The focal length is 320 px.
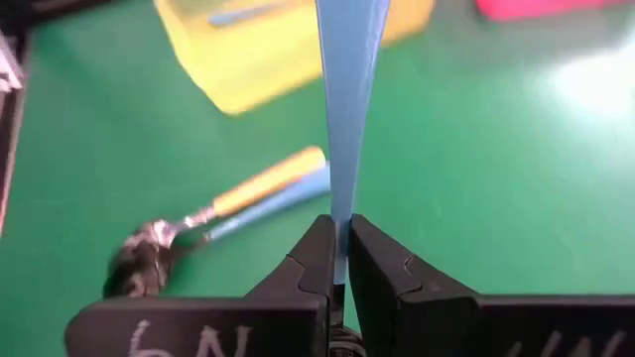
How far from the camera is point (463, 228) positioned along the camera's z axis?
232 mm

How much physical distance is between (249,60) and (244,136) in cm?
6.7

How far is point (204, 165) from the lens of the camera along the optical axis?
0.938 feet

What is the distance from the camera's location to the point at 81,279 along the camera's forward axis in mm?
251

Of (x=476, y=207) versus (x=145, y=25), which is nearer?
(x=476, y=207)

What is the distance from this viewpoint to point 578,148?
0.819 ft

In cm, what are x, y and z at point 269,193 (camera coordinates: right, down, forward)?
(-3.7, 1.4, 26.0)

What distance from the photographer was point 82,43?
0.395 meters

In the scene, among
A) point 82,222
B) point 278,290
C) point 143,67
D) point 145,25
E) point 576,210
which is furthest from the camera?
point 145,25

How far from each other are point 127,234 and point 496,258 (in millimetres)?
282

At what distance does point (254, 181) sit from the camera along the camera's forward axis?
0.856 ft

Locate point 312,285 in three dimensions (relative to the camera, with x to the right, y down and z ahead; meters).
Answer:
(-0.001, 0.021, 0.062)

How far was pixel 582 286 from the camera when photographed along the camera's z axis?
0.205 meters

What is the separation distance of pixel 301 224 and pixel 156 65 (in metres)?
0.254

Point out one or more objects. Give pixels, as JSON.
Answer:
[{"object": "light blue spoon", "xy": [346, 99]}]

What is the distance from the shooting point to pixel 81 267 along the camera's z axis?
0.255 metres

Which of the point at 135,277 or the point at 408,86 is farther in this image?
the point at 408,86

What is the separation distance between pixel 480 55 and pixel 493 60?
0.043 feet
